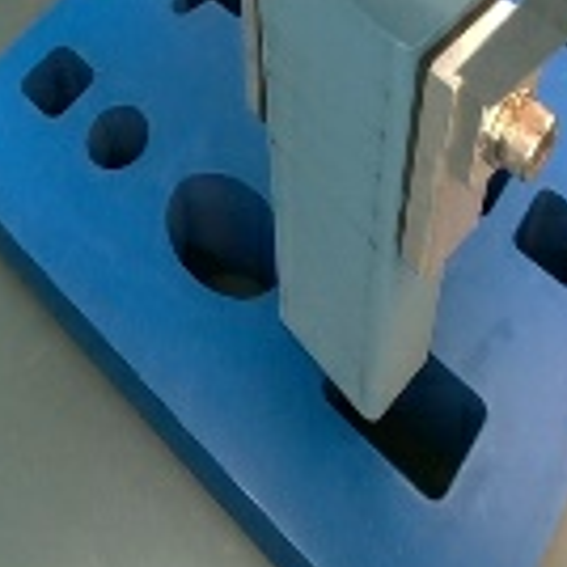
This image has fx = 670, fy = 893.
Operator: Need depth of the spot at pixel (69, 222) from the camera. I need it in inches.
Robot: About 8.8 inches.
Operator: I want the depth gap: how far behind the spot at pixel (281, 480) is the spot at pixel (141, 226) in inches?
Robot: About 1.4 inches.
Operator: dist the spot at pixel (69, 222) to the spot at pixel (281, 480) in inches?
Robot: About 3.9 inches.
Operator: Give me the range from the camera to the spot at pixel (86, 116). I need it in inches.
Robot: About 9.5 inches.
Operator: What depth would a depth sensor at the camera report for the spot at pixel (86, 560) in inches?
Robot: About 9.0 inches.
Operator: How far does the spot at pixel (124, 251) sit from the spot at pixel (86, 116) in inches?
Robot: About 1.9 inches.
